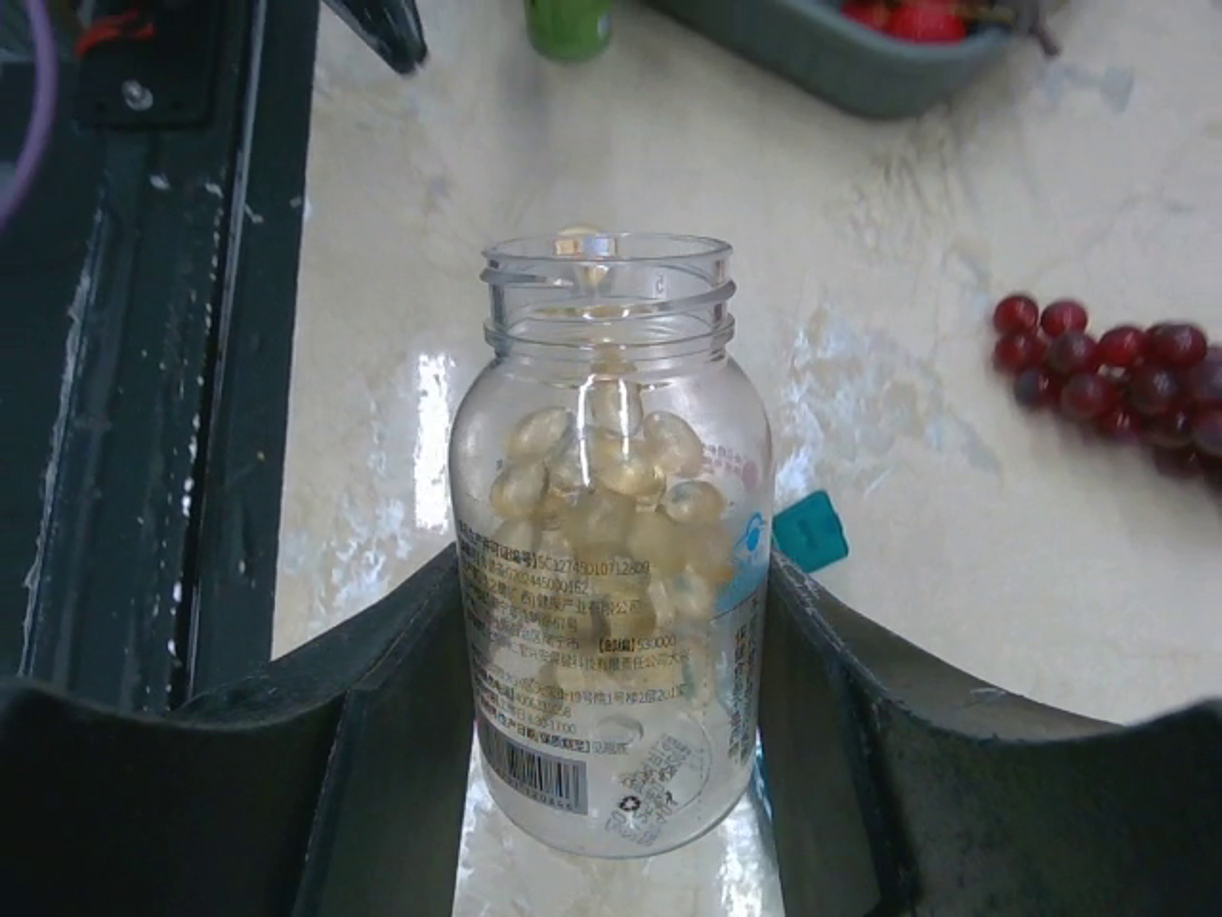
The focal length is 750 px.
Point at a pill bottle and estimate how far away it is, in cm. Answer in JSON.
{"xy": [613, 440], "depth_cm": 9.7}
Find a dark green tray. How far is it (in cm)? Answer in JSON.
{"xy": [871, 75], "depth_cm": 37.2}
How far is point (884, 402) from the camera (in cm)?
36.4
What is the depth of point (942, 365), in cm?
37.0
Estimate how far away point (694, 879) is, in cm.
30.1
